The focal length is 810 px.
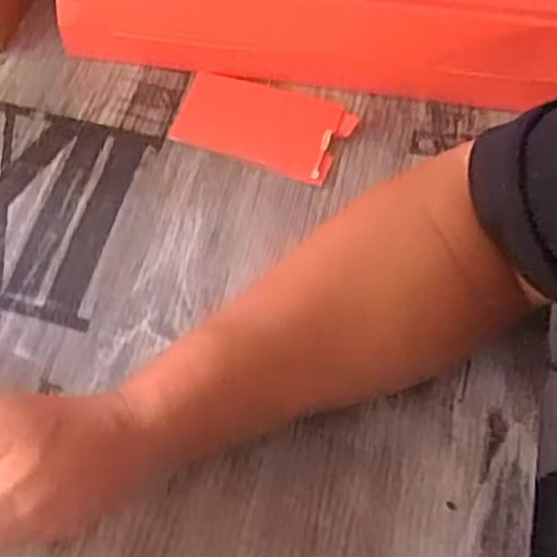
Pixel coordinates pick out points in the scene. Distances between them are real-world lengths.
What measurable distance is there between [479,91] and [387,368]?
0.22 meters

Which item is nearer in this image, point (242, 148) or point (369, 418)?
point (369, 418)

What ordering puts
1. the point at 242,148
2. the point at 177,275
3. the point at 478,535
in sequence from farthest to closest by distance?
the point at 242,148, the point at 177,275, the point at 478,535

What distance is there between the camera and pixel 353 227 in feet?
1.32

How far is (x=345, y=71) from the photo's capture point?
1.707 ft

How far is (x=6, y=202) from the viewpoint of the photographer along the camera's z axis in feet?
1.56

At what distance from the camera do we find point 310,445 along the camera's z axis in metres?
0.42

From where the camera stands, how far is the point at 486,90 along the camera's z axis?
52.6 cm

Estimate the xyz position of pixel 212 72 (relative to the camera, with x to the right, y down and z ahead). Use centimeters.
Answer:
(-4.4, -13.7, 53.4)

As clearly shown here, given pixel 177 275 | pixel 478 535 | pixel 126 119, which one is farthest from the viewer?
pixel 126 119

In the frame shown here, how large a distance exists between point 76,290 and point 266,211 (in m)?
0.12

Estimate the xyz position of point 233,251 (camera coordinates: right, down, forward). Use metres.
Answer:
(-0.027, -0.016, 0.472)

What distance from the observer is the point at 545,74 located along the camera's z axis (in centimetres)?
51.3

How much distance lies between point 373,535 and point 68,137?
0.30 m

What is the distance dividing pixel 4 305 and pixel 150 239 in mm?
93

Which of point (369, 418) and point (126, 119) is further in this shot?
point (126, 119)

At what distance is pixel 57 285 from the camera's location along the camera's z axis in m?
0.45

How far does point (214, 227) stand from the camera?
483 millimetres

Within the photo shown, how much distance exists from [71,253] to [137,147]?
0.09 m

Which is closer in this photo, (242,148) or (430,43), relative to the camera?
(430,43)

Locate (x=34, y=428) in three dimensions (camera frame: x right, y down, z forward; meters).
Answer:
(-0.098, 0.060, 0.316)

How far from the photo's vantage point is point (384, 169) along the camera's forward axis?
0.51 m

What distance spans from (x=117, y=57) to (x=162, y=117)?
54 millimetres
